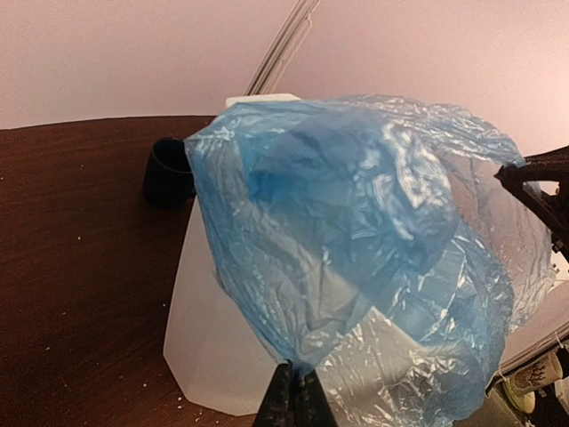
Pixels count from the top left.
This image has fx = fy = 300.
What distance is the spot at column 111, row 412 from the camera at?
22.8 cm

Taking depth into account, what's the distance between the spot at column 223, row 406 and the spot at column 312, row 11?
85.0 cm

Compare the depth of the spot at column 223, row 406 and the spot at column 67, row 152; which is closer to the camera?
The spot at column 223, row 406

How far into the scene is the spot at column 436, row 67, counting from the camera?
53.5 cm

How far from the camera would you say the spot at column 87, row 386 is?
23.2 cm

Which has the larger distance to the camera, the spot at column 312, row 11 or the spot at column 252, row 83?
The spot at column 252, row 83

Estimate the distance that separates the spot at column 252, row 83 and the spot at column 436, row 67.
49.3 cm

Please estimate how far the spot at column 67, row 152 lies from the spot at column 111, row 412.
42.4 cm

